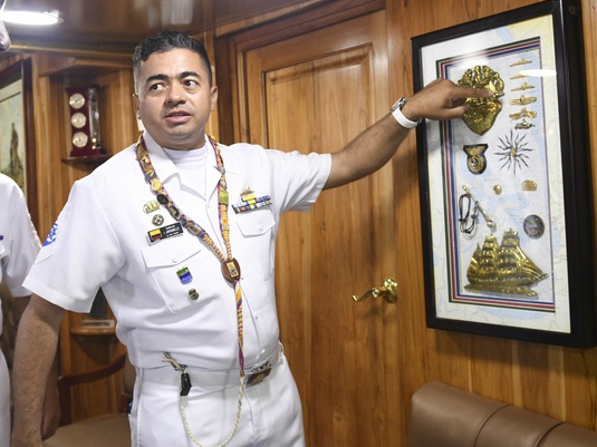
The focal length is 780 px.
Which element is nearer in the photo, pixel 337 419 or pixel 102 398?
pixel 337 419

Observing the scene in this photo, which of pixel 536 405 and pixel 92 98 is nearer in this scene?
pixel 536 405

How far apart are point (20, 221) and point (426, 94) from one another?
1476 mm

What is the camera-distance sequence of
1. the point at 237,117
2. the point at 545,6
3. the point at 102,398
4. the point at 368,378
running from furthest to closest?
the point at 102,398 > the point at 237,117 > the point at 368,378 > the point at 545,6

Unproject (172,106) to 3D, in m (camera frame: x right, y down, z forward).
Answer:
(-0.37, -0.35, 2.26)

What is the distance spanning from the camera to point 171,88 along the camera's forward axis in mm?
2257

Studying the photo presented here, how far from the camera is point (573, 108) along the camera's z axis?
77.7 inches

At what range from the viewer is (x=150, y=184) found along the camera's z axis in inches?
88.9

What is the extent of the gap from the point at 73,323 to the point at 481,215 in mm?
2376

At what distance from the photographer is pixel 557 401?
7.01 feet

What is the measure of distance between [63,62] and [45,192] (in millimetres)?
687

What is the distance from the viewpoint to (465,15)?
7.39 ft

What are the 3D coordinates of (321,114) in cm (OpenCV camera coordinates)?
(9, -41, 288)

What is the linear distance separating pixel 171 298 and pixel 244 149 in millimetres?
588

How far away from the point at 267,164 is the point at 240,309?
0.50 m

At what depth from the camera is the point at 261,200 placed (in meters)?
2.37

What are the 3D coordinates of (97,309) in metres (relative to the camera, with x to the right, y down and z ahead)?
(-1.03, 0.44, 3.90)

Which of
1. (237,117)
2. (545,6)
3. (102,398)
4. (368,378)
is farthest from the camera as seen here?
(102,398)

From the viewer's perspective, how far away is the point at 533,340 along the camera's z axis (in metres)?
2.11

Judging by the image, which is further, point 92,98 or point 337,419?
point 92,98

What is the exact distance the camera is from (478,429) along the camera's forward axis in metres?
2.11

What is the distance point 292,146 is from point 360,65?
1.54 ft

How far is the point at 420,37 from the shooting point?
2.32m
